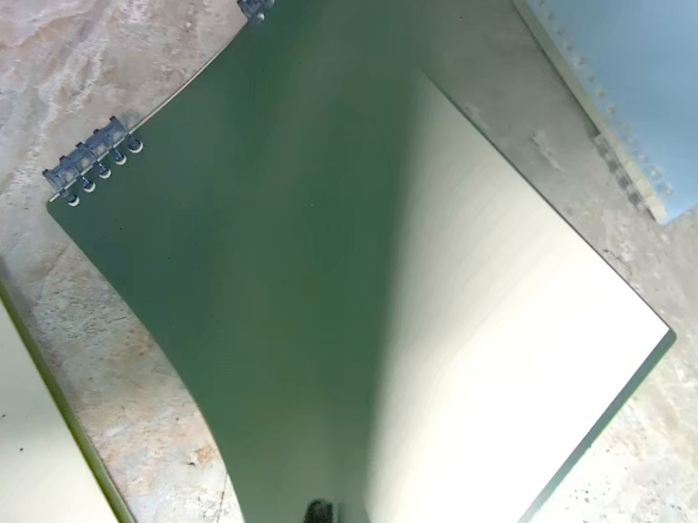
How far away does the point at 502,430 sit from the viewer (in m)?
0.215

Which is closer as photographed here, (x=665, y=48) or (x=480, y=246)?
(x=480, y=246)

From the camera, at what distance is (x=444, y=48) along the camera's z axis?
24.3 centimetres

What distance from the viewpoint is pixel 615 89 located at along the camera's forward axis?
24.6 cm

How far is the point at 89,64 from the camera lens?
229 mm

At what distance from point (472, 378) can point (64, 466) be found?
18.7cm

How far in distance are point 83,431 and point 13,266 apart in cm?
8.0

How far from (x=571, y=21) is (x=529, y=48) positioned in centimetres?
2.9

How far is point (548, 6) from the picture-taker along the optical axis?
0.251 m

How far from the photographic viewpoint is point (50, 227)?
0.216 meters

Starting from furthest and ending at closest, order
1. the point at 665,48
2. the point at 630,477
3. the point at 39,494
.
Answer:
the point at 665,48, the point at 630,477, the point at 39,494

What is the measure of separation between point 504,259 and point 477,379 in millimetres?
55

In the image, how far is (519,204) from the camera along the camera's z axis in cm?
23.1

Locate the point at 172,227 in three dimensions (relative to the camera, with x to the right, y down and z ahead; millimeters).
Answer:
(-84, -15, 216)

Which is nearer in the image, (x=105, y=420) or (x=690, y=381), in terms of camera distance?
(x=105, y=420)

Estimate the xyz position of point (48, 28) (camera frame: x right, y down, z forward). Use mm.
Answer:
(-156, -113, 230)

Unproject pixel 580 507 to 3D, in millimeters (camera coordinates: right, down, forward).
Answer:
(107, 106, 216)

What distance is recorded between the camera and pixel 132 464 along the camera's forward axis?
0.667 ft

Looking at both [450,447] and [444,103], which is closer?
[450,447]

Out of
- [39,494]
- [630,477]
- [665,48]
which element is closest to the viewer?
[39,494]

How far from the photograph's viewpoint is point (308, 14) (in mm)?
235

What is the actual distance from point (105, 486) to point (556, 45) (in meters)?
0.303

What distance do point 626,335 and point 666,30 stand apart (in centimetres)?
16.0
